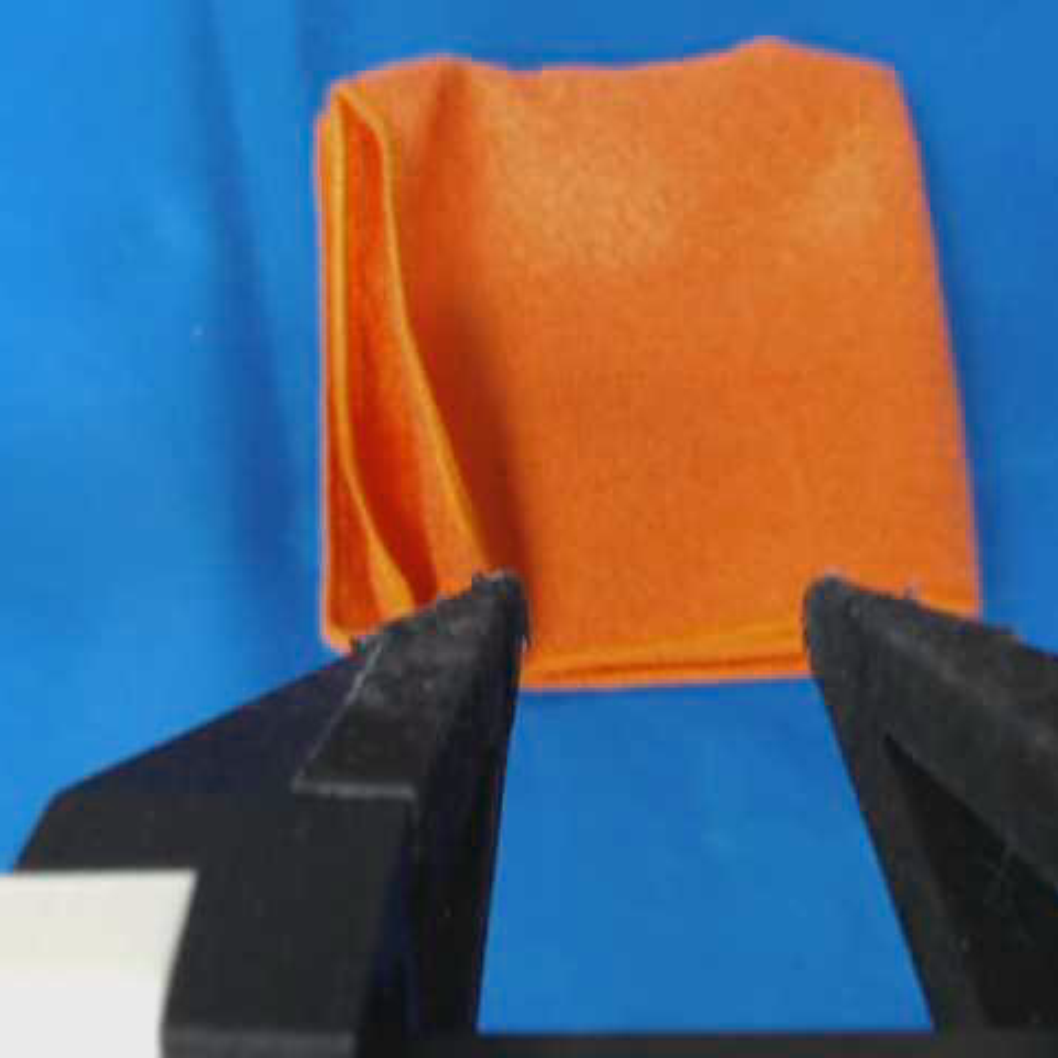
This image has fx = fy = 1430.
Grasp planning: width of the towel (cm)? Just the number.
14.6
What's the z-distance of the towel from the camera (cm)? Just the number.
33.6
